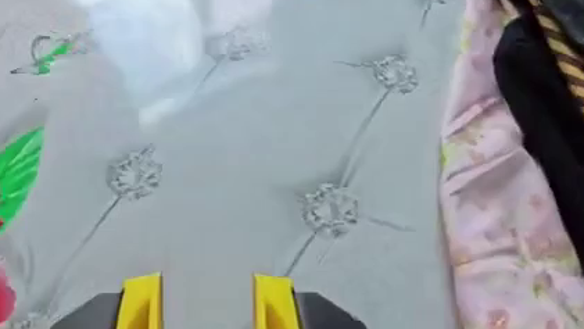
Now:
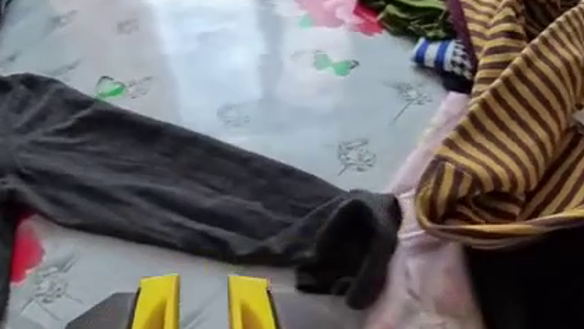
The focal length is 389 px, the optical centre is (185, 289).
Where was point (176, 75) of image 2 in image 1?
[131, 16]
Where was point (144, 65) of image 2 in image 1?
[88, 14]
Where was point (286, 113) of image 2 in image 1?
[290, 33]
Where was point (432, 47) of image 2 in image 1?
out of view
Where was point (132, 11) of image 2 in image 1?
out of view
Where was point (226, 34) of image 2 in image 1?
out of view
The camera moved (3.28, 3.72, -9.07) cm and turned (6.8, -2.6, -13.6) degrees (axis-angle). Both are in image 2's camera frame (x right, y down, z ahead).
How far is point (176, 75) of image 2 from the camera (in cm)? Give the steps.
In image 1: (131, 16)
Lens distortion: too large to triangulate
Depth ~ 41.8 cm
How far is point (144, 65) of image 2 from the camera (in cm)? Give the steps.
In image 1: (88, 14)
Lens distortion: too large to triangulate
Depth ~ 43.4 cm
